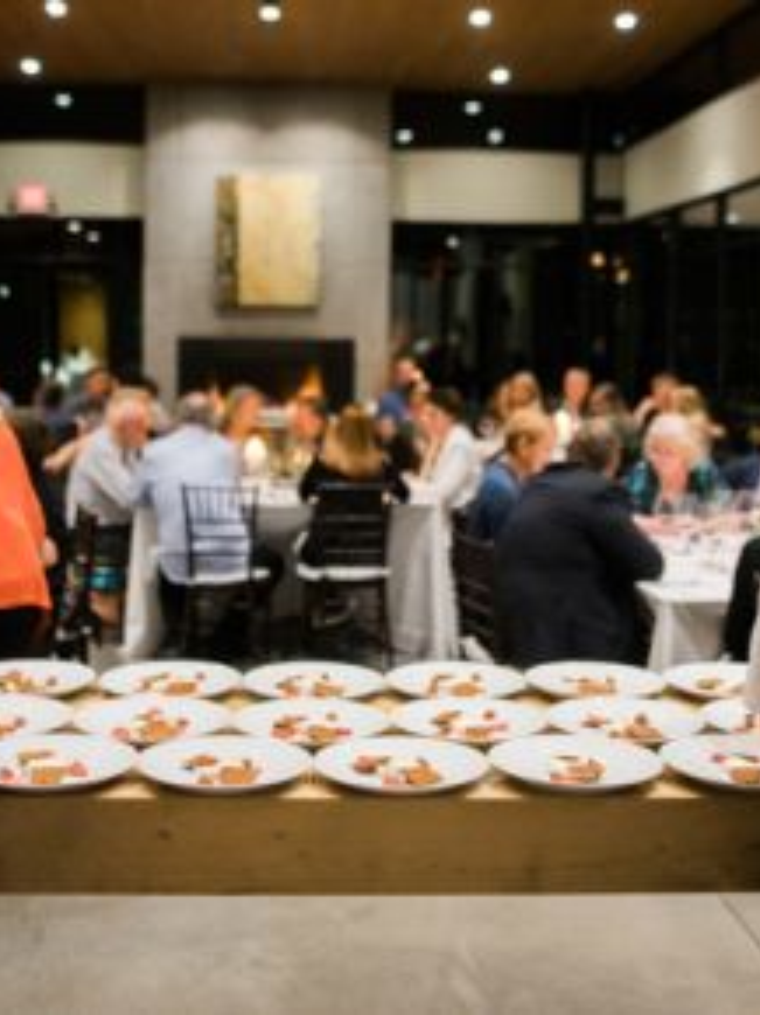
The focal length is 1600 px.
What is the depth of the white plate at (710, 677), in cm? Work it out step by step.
Opposite edges: (664, 680), (747, 673)
Physical size ≈ 17.3 cm
Size in the image = √((747 - 664)² + (680 - 673)²) = 83 px
Distance from the camera = focal length × physical size / size in the image = 1600 × 17.3 / 83 = 333.5 cm
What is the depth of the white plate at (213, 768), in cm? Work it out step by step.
Opposite edges: (136, 764), (311, 764)
Physical size ≈ 29.5 cm
Size in the image = 311 - 136 = 175 px
Distance from the camera = focal length × physical size / size in the image = 1600 × 29.5 / 175 = 269.7 cm
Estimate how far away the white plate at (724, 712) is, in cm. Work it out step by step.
Opposite edges: (700, 715), (752, 715)
Physical size ≈ 9.9 cm
Size in the image = 752 - 700 = 52 px
Distance from the camera = focal length × physical size / size in the image = 1600 × 9.9 / 52 = 304.6 cm
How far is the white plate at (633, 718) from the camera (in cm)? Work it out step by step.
Opposite edges: (548, 718), (702, 724)
Physical size ≈ 29.2 cm
Size in the image = √((702 - 548)² + (724 - 718)²) = 154 px
Distance from the camera = focal length × physical size / size in the image = 1600 × 29.2 / 154 = 303.4 cm
